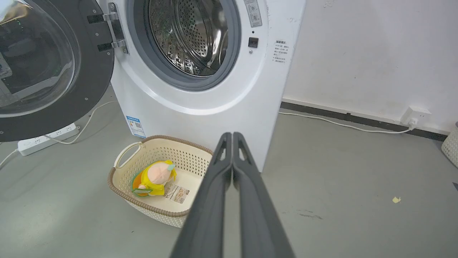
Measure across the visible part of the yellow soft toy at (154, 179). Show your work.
Real size ≈ 9.9 cm
Edge pixels: (153, 163), (155, 194)
Apparent size = √((155 − 153)² + (194 − 163)²) = 31 px
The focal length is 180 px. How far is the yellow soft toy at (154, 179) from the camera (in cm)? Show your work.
Distance = focal length × real size ÷ apparent size = 180 × 9.9 ÷ 31 = 57.5 cm
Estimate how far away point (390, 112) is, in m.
0.89
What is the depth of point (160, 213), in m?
0.43
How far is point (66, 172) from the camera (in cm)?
68.3
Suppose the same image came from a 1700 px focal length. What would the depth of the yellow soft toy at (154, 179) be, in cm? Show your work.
Distance = focal length × real size ÷ apparent size = 1700 × 9.9 ÷ 31 = 542.9 cm
